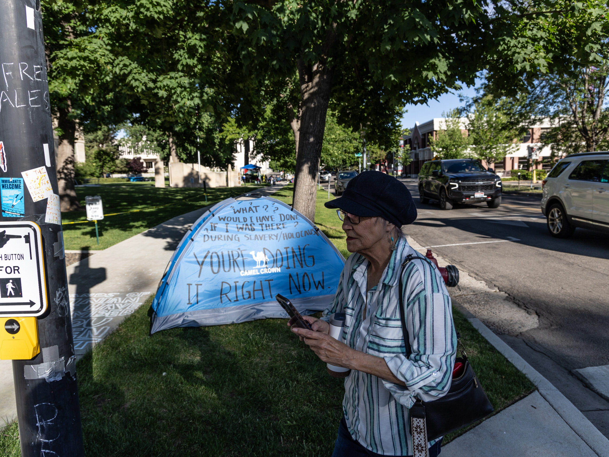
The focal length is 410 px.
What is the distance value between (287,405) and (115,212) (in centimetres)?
1640

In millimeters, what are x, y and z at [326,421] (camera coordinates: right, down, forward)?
(163, 1441, 3076)

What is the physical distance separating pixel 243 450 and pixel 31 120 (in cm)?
237

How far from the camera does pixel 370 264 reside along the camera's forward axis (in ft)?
5.87

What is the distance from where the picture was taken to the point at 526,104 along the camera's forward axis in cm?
2408

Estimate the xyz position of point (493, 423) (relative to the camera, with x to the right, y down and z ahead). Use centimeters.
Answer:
(140, 144, 304)

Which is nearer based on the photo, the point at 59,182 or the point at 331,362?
the point at 331,362

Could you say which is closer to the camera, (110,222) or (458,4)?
(458,4)

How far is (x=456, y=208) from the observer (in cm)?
1737

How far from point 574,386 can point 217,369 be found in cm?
318

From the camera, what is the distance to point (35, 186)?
1.71 metres

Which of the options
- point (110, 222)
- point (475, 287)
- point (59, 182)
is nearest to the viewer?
point (475, 287)

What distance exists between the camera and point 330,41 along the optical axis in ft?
25.6

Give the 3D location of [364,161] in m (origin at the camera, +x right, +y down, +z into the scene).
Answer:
(4.21, -4.73, 29.11)

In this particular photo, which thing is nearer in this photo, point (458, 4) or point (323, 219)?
point (458, 4)

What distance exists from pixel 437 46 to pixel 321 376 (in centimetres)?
488

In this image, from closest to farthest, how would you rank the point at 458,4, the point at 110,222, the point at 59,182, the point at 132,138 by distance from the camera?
1. the point at 458,4
2. the point at 110,222
3. the point at 59,182
4. the point at 132,138

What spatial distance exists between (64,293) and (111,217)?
15.0 m

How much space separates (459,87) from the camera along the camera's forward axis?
6.89m

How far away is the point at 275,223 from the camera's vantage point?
5.67 m

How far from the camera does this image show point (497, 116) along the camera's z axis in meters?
32.9

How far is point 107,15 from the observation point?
8.76 metres

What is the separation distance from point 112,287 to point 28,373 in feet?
17.7
